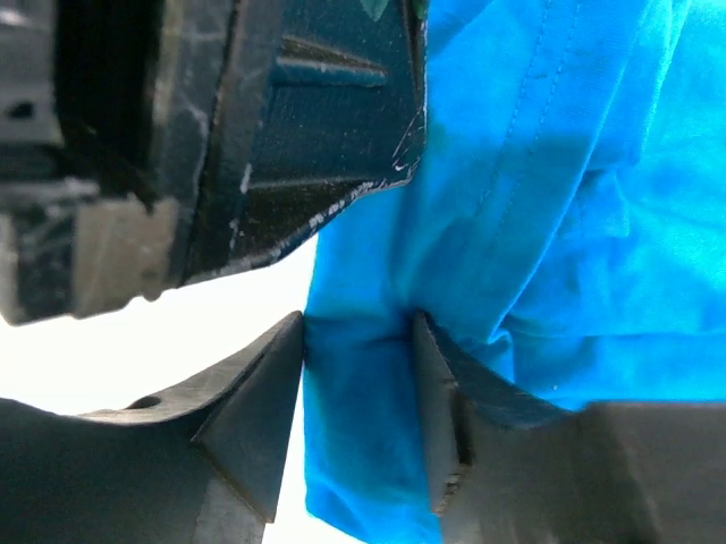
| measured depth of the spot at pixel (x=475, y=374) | 0.093m |
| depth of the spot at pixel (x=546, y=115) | 0.112m |
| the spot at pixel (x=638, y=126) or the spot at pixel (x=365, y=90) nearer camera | the spot at pixel (x=365, y=90) |
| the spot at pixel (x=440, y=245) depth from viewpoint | 0.125m |
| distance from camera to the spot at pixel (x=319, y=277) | 0.132m |
